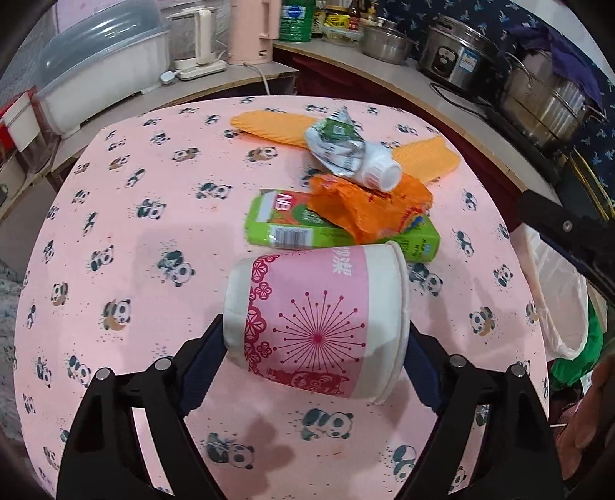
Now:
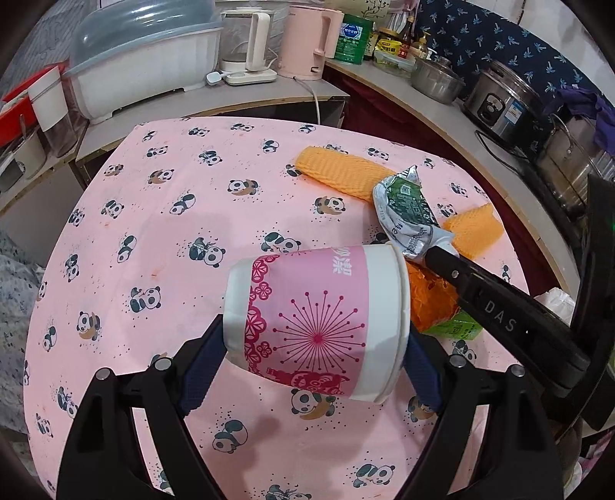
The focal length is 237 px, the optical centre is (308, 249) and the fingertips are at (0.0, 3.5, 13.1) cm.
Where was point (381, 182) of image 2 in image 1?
[312, 126]
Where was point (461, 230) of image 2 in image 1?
[410, 160]
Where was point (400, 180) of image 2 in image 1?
[331, 122]
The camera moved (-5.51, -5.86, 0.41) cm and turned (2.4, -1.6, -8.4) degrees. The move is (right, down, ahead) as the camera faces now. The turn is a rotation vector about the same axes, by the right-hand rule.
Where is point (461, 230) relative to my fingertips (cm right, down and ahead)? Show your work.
Match in image 1: (410, 160)
Lens distortion: too large to triangulate
Depth ≈ 26.2 cm
Right of the camera ≈ 20.0 cm
Down from the camera ≈ -2.5 cm
Offset = (right, down, depth) - fingertips = (20.0, -2.5, 26.2) - (0.0, 3.5, 13.1) = (20.0, -6.0, 13.1) cm
If I closed now, would that point be between the fingertips? no
